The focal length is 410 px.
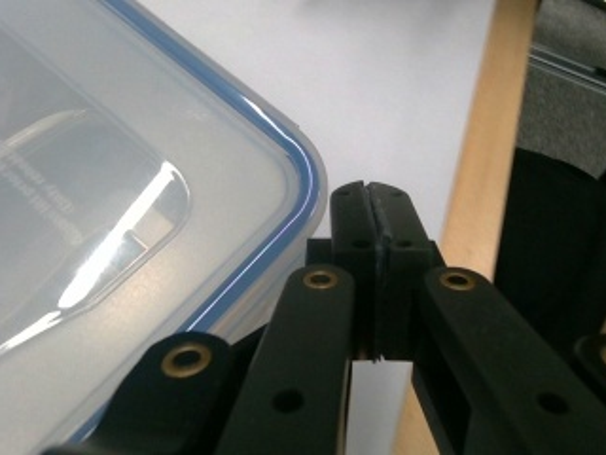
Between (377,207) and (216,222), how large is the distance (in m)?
0.085

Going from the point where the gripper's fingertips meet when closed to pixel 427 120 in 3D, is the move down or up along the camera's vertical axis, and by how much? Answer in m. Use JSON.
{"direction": "up", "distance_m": 0.049}

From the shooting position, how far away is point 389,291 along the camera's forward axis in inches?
3.34

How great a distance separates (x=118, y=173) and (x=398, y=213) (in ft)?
0.417

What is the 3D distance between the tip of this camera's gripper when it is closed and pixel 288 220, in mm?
66

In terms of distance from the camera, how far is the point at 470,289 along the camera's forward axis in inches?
2.89

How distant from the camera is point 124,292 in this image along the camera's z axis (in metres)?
0.156

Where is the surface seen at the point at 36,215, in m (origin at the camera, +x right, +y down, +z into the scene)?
(-0.101, -0.005, 0.165)

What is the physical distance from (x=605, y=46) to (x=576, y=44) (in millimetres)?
92

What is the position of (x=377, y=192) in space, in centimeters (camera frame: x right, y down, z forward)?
(2.2, -1.0, 11.7)

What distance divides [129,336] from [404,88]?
16.8cm

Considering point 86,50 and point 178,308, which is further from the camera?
point 86,50

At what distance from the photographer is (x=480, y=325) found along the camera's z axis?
2.52 inches

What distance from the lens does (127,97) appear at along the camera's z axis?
0.631 feet

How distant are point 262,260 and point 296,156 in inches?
2.01

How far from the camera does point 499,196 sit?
190 mm

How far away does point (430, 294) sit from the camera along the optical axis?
7.3 centimetres

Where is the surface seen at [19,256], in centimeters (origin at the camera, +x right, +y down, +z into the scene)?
(-10.1, 1.1, 15.6)

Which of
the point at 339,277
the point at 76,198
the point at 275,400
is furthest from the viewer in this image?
the point at 76,198

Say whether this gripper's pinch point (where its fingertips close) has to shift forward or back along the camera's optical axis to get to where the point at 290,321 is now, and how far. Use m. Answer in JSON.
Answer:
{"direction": "back", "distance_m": 0.038}

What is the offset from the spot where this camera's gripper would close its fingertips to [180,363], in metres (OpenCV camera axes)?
(-0.032, 0.025, -0.042)

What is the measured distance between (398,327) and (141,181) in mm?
131

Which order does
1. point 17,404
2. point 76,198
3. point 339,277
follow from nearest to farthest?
point 339,277
point 17,404
point 76,198

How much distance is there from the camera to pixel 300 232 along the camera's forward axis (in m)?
0.168

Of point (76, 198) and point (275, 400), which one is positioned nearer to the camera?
point (275, 400)

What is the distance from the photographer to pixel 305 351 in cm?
6.2

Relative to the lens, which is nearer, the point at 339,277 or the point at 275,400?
the point at 275,400
